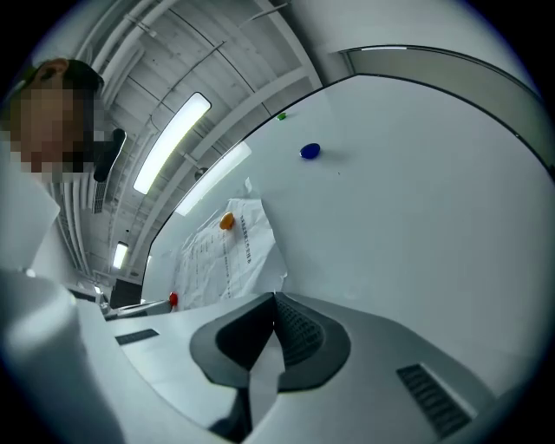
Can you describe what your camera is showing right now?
My gripper is in front of a whiteboard that has a creased sheet of paper and several colourful magnets on it, in a room with bright ceiling lights.

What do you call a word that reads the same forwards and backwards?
A word that reads the same in both directions is called a palindrome.

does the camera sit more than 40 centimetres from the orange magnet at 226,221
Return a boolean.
False

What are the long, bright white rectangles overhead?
Ceiling lights.

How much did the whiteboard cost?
I can't tell its price from the photo.

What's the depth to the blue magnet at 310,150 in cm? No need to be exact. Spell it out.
Seventeen centimetres.

